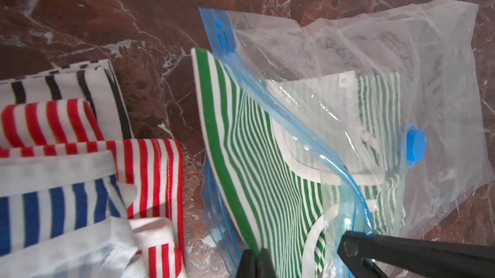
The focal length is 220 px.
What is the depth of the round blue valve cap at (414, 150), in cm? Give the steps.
Real size ≈ 4.3 cm
Endpoints: (413, 165), (417, 129)
Apparent size = sqrt((417 - 413)^2 + (165 - 129)^2) = 36 px
Distance from the camera = focal length * real size / apparent size = 220 * 4.3 / 36 = 26.3 cm
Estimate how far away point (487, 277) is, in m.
0.093
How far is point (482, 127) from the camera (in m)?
0.387
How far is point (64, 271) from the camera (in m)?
0.103
